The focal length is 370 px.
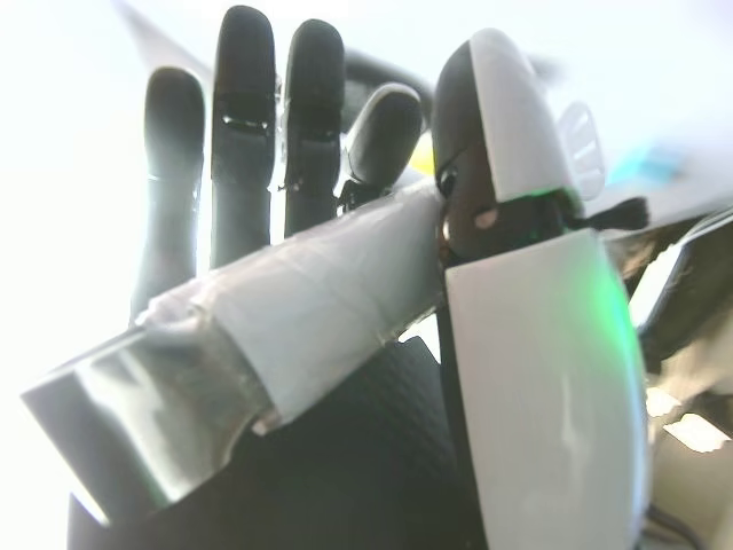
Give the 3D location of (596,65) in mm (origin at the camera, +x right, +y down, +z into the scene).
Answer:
(165, -166, 253)

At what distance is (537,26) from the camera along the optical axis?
0.229 meters

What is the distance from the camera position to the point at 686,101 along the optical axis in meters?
0.263

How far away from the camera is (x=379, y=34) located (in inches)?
10.76

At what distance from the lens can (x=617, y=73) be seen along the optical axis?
254 mm

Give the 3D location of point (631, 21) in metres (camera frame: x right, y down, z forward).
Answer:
(0.157, -0.163, 0.203)

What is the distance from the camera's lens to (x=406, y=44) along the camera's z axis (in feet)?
0.913

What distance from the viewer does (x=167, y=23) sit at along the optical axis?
0.305m

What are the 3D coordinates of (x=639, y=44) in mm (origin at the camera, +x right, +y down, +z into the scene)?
(174, -161, 219)

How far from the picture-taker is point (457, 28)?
24.8 cm

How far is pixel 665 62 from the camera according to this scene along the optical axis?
0.229 meters

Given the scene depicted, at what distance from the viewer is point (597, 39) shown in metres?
0.227
